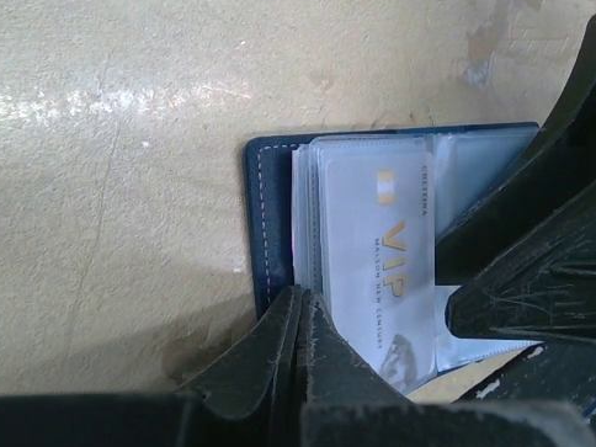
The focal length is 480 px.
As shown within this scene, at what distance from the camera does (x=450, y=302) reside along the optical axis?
0.482 feet

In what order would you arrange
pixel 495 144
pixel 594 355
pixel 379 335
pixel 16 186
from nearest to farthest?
pixel 16 186, pixel 379 335, pixel 495 144, pixel 594 355

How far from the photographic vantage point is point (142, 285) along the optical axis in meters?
0.128

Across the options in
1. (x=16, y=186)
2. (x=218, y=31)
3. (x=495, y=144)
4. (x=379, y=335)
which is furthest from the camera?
(x=495, y=144)

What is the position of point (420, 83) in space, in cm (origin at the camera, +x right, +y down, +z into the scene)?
(4.7, -5.4, 18.2)

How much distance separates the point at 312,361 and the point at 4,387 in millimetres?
74

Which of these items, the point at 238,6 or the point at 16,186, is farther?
the point at 238,6

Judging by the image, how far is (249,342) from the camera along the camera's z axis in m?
0.099

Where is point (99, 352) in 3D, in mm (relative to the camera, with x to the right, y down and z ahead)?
(-50, 33, 124)

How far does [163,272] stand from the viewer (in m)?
0.131

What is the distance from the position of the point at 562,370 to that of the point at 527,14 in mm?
191

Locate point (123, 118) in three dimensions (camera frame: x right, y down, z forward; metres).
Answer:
(-0.044, -0.026, 0.123)

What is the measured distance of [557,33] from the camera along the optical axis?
0.238 m

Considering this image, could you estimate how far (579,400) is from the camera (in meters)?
0.272

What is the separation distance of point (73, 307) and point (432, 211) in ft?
0.393

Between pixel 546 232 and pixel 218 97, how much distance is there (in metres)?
0.102

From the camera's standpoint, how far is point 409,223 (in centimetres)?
16.5

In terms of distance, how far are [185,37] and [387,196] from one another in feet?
0.254

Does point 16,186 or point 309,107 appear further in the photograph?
point 309,107

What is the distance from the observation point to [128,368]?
0.128m

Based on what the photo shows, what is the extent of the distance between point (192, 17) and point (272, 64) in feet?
0.087

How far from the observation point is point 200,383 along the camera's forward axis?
0.079 metres
